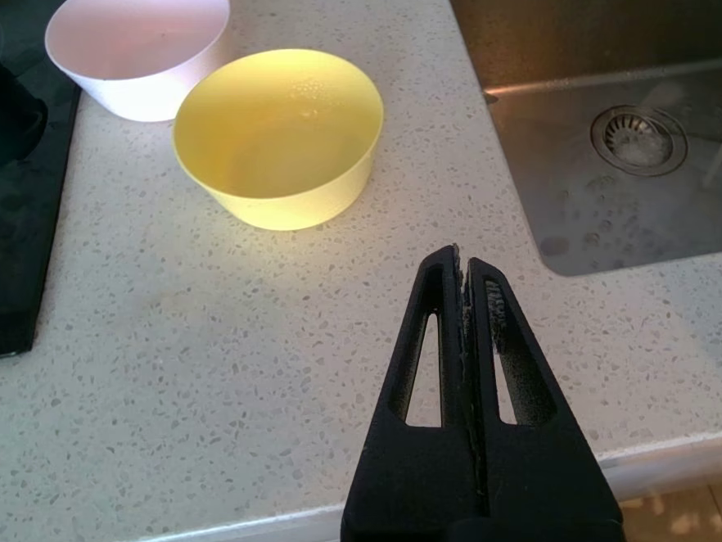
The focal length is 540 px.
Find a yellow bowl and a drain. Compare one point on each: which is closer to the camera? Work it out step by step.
Yellow bowl: at (277, 122), depth ≈ 35.4 cm
Drain: at (638, 137), depth ≈ 66.3 cm
Compare the depths: 35.4 < 66.3
Closer: yellow bowl
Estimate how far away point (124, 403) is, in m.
0.267
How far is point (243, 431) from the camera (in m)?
0.261
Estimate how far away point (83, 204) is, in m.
0.336
